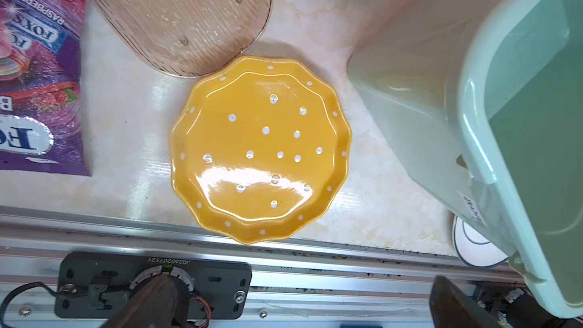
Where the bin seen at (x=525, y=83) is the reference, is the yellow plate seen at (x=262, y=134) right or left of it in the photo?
left
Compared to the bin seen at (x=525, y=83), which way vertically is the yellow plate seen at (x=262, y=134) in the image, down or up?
down
